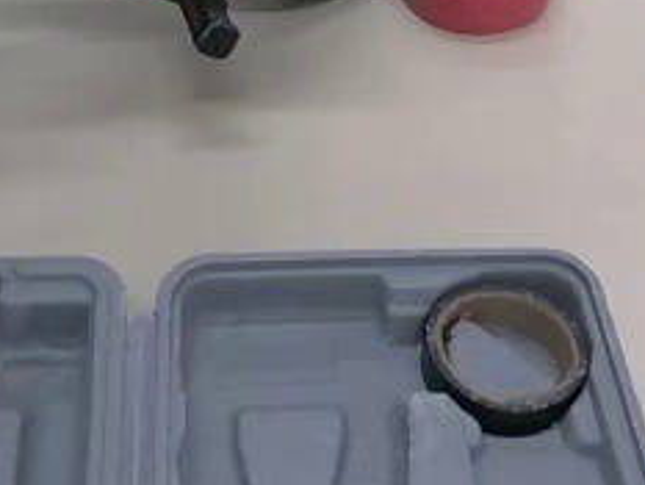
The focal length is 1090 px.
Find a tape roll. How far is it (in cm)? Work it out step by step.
Pixel: (499, 314)
Edges: (435, 304), (568, 403)
Apparent size = √((568 − 435)² + (403 − 304)²) = 166 px
True size ≈ 4.3 cm
Distance = focal length × true size / apparent size = 1090 × 4.3 / 166 = 28.2 cm
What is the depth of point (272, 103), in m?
0.371
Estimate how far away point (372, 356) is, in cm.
29.5
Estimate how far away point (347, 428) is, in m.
0.280
